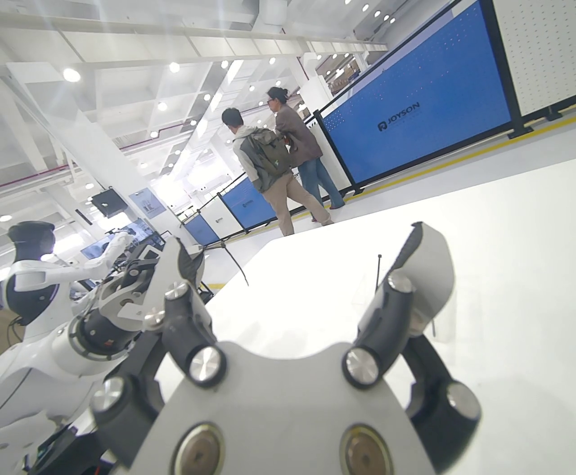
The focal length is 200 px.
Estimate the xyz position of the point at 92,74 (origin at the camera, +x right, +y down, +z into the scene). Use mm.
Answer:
(-2927, -2059, 2767)

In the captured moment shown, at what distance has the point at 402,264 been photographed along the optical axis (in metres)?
0.08

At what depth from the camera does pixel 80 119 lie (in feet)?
9.71

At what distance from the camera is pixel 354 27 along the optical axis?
4.76 metres

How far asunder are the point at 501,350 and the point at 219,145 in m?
5.82

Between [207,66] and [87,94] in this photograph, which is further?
[207,66]

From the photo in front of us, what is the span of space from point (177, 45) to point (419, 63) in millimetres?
3340

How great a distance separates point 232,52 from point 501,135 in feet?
13.08

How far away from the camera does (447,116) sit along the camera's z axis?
70.00 inches

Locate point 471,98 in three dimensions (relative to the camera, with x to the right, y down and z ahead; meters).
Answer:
(1.387, -1.024, 1.648)

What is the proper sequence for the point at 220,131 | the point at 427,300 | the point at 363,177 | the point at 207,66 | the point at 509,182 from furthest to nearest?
the point at 220,131 → the point at 207,66 → the point at 363,177 → the point at 509,182 → the point at 427,300

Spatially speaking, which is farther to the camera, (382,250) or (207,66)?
(207,66)

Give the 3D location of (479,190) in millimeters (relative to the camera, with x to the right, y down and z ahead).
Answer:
(336, -62, 381)

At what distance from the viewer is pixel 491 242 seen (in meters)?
0.28

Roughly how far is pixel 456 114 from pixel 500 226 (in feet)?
6.64

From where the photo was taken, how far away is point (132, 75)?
3.19 m

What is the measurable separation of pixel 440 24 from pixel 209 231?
466.7cm

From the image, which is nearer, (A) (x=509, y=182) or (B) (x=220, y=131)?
(A) (x=509, y=182)

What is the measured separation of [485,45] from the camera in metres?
1.46

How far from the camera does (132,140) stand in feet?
13.90

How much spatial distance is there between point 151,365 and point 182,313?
1.8 cm

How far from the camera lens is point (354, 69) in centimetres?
502.1

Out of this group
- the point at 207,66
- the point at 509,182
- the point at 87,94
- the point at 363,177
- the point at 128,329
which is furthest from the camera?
the point at 207,66
